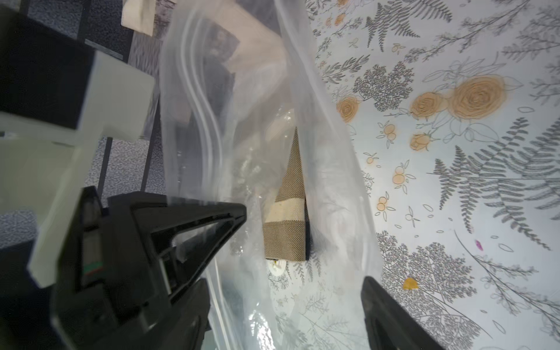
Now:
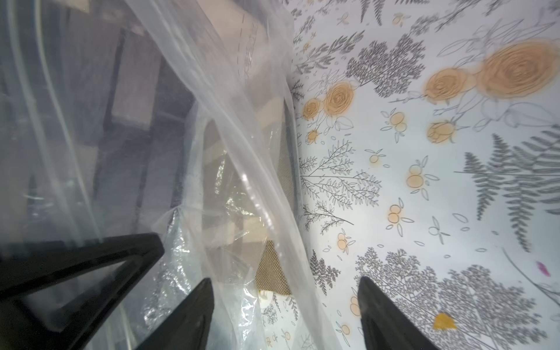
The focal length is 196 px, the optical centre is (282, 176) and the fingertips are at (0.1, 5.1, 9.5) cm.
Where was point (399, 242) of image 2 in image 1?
[383, 225]
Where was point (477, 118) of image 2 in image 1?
[446, 132]
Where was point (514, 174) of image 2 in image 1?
[467, 176]
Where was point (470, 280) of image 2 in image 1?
[430, 253]
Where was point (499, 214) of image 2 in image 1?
[454, 205]
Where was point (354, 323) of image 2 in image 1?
[347, 286]
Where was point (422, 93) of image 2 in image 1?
[409, 110]
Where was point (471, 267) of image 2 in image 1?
[432, 244]
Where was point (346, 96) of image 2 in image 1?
[352, 108]
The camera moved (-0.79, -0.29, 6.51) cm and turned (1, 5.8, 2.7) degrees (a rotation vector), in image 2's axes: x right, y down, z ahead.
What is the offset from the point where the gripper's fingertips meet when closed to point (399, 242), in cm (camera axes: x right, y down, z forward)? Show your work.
Match in image 1: (383, 225)
Lens distortion: small
Corrected for the turn = (383, 225) rotated by (-1, -5.8, -2.7) degrees = (362, 222)
Disparity in x = 362 - 399 = -37 px
Pixels from centre = 362 - 282 = 80 px
Depth = (focal length · move right - pixels from centre · move ahead) / disparity = (196 · (-0.79) - 80 · 6.51) / (-37) = (-154.84 - 520.8) / (-37) = -675.64 / (-37) = 18.3 cm
Right of the camera ≈ 10.9 cm
Down from the camera ≈ 5.8 cm
From the fingertips = (right, down, depth) - fingertips = (10.9, 5.8, 18.3) - (0.1, 5.1, 9.5) = (10.8, 0.7, 8.8) cm
Between the fingers? no
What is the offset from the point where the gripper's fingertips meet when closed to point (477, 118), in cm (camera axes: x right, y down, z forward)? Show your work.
Match in image 1: (446, 132)
Lens distortion: small
Corrected for the turn = (446, 132) rotated by (-1, -5.8, -2.7) degrees = (412, 132)
Disparity in x = 412 - 477 = -65 px
Pixels from centre = 412 - 282 = 130 px
Depth = (focal length · move right - pixels from centre · move ahead) / disparity = (196 · (-0.79) - 130 · 6.51) / (-65) = (-154.84 - 846.3) / (-65) = -1001.14 / (-65) = 15.4 cm
Right of the camera ≈ 15.3 cm
Down from the camera ≈ -4.3 cm
From the fingertips = (right, down, depth) - fingertips = (15.3, -4.3, 15.4) - (0.1, 5.1, 9.5) = (15.2, -9.4, 5.9) cm
Between the fingers? no
